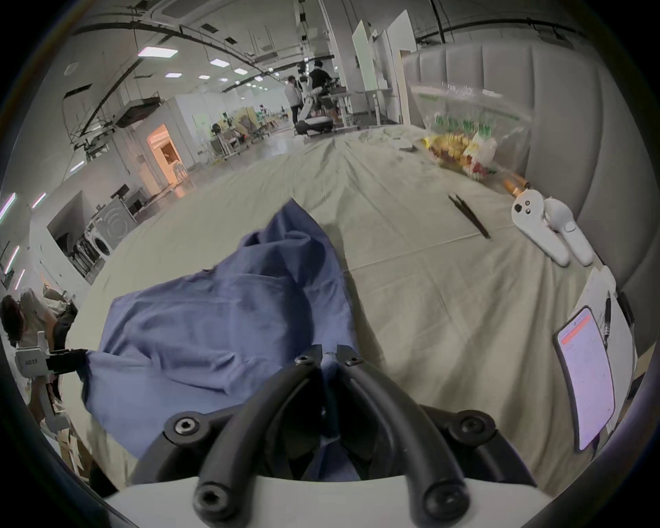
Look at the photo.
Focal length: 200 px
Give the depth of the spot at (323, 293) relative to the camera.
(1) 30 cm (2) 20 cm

2

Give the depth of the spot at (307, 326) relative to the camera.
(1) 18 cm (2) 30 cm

1

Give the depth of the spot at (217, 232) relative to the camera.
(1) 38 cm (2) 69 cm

1

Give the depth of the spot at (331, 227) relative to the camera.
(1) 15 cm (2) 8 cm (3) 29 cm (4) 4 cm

3

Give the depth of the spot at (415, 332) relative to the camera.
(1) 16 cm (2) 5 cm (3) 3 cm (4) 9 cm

1

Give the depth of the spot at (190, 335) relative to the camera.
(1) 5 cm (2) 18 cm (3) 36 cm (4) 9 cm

2

